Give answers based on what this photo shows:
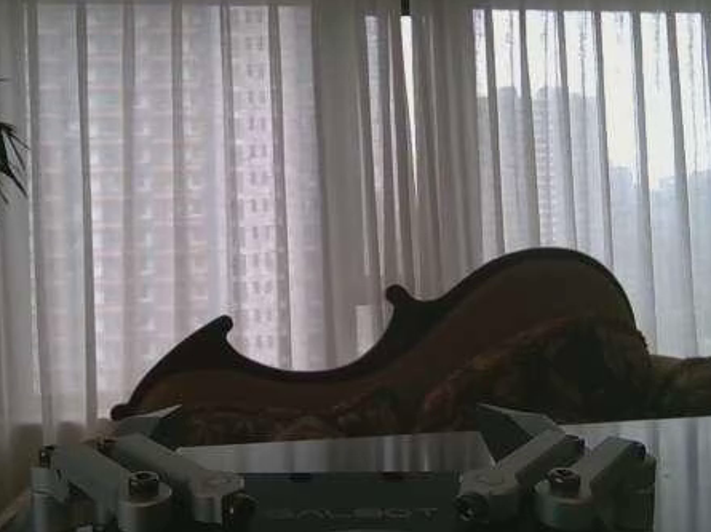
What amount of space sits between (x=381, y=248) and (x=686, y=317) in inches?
54.46

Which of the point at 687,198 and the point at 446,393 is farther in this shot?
the point at 687,198

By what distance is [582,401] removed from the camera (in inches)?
70.10

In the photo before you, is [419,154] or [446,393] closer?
[446,393]

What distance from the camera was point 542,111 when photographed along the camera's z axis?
2785mm

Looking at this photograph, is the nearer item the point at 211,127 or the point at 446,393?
the point at 446,393

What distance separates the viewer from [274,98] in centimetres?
253.2

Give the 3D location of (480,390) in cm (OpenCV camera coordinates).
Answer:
(34.0, 34.4, 177.1)

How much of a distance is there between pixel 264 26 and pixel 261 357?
1.339 metres

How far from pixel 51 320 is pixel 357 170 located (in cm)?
134.8

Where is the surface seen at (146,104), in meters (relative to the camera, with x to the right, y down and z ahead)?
(-0.832, -0.642, 2.431)

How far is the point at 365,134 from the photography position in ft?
8.540

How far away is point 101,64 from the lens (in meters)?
2.403

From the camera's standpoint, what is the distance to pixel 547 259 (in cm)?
210.0

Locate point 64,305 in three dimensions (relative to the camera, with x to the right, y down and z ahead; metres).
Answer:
(-1.130, 0.154, 2.343)

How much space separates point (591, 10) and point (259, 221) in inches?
68.18

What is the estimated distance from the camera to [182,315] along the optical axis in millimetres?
2431

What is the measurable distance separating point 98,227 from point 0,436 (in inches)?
35.12

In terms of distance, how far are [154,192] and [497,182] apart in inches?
56.26

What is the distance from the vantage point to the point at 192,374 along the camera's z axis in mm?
1849

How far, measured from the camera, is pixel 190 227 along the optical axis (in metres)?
2.449
